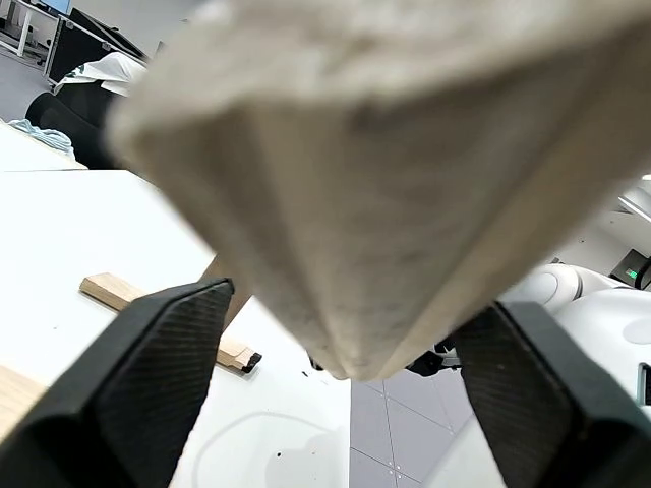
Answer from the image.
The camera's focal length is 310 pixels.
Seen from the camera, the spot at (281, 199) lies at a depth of 6 centimeters.
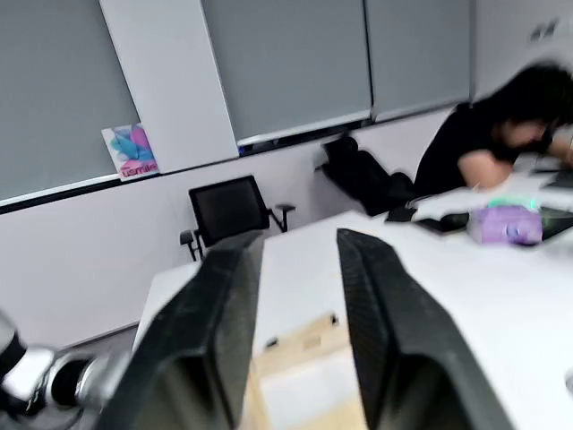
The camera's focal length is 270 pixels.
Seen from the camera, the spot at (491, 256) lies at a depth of 56 centimeters.
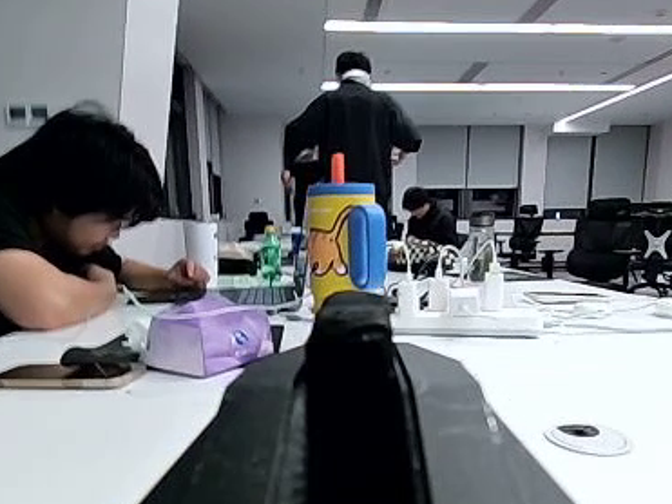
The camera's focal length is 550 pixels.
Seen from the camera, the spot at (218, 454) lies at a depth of 7 centimeters.
